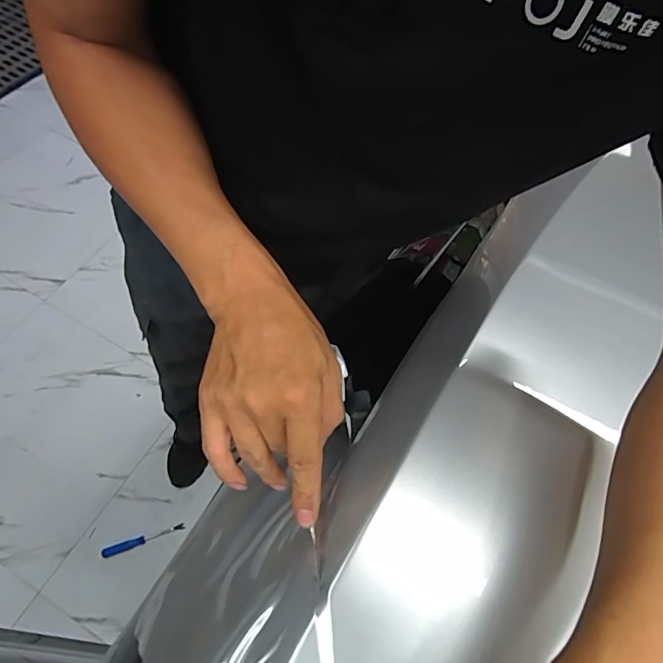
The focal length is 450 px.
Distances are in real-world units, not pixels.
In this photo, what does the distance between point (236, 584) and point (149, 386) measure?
115.8 centimetres

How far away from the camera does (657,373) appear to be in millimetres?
296

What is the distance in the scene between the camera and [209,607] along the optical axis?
324 mm

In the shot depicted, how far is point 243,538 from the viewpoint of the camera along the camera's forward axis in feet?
1.20

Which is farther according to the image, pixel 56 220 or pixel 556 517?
pixel 56 220

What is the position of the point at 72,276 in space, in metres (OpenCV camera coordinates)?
(-0.894, -0.190, 1.547)

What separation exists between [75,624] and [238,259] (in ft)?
3.80

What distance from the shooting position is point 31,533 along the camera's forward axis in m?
1.17

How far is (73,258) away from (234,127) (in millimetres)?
1493

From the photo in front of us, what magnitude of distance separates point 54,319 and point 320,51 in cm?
152.9

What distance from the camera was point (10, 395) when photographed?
4.401 feet

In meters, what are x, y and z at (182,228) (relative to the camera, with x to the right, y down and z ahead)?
(-0.102, -0.070, 0.307)

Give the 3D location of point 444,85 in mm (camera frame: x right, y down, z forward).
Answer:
(62, -134, 244)

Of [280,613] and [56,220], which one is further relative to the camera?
[56,220]

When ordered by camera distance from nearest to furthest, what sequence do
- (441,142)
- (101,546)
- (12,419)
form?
(441,142), (101,546), (12,419)

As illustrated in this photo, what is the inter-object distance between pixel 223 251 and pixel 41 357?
1398mm

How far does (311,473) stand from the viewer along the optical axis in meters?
0.29

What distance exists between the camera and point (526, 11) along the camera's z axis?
209mm

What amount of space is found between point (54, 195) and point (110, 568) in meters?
1.35

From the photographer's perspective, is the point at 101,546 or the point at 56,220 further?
the point at 56,220

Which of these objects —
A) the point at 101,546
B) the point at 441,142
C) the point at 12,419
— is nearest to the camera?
the point at 441,142

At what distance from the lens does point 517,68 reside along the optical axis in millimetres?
225

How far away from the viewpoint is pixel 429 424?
360 mm
